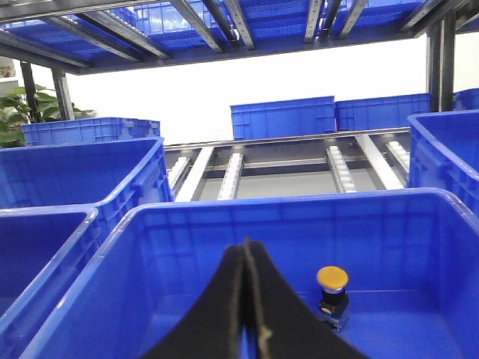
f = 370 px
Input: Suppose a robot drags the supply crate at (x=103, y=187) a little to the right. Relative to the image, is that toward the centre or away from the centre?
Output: toward the centre
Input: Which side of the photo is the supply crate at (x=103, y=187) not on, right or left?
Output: right
